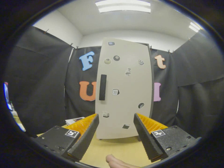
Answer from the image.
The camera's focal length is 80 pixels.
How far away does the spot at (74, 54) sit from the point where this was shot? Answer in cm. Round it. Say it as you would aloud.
One hundred fifteen centimetres
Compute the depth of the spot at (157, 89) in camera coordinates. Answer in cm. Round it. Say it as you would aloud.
Eighty-nine centimetres
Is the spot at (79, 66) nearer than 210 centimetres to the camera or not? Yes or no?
Yes
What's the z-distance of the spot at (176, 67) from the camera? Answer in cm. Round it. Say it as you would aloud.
Eighty-five centimetres
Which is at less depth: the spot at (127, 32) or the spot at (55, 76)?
The spot at (55, 76)
